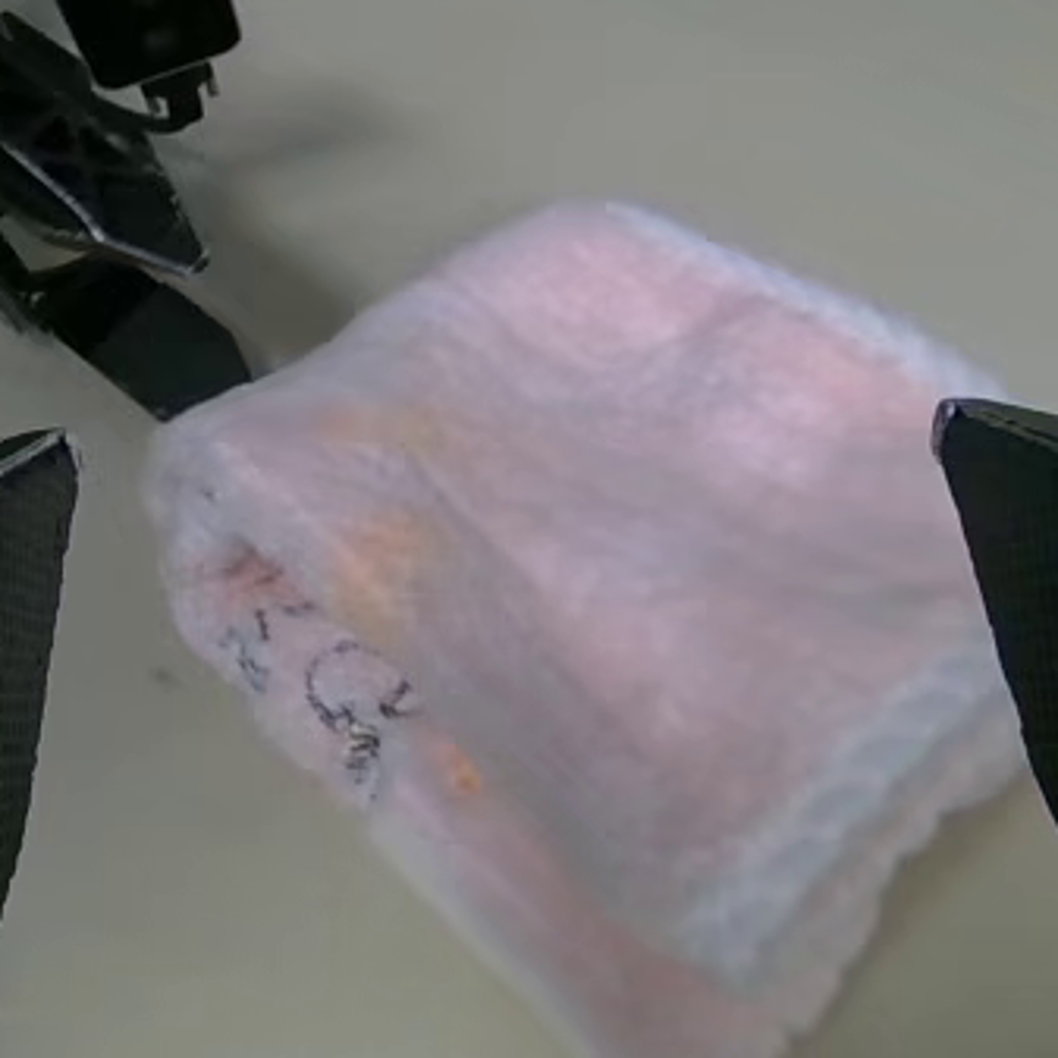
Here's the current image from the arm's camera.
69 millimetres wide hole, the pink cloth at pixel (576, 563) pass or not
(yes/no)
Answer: no
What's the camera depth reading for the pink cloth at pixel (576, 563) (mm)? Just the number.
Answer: 215
